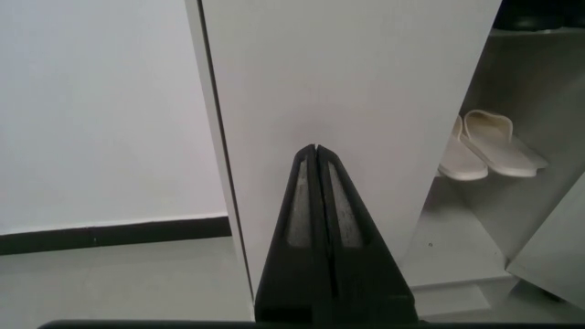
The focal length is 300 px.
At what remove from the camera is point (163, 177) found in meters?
0.62

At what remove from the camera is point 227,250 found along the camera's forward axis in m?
0.71

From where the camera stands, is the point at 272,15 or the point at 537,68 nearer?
the point at 272,15

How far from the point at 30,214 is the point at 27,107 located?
0.902 ft

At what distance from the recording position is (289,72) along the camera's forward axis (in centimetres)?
24.4

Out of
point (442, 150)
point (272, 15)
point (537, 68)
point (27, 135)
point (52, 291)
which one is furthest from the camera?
point (52, 291)

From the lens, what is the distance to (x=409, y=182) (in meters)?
0.34

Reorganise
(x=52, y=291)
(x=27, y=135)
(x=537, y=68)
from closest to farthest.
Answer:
(x=537, y=68)
(x=27, y=135)
(x=52, y=291)

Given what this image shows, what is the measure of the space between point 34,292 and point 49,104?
1.392 ft

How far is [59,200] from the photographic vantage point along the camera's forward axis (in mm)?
633

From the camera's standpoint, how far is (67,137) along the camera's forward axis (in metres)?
0.55

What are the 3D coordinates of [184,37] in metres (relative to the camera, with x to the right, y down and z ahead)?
(-0.166, -0.200, 0.462)

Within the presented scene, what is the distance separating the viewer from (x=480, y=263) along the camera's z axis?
0.55 m

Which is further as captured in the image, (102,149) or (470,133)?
(102,149)

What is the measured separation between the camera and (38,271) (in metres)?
0.68

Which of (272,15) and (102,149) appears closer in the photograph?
(272,15)

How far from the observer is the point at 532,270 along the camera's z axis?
1.612 feet

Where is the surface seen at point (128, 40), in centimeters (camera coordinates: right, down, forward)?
(-25.0, -19.4, 45.8)

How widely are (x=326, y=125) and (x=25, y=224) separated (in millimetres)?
751

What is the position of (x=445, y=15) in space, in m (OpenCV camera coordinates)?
(0.119, -0.118, 0.233)

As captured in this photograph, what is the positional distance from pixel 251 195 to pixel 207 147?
0.989 feet

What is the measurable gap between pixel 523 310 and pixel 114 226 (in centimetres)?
90.3

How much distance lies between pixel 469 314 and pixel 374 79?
58.7 cm
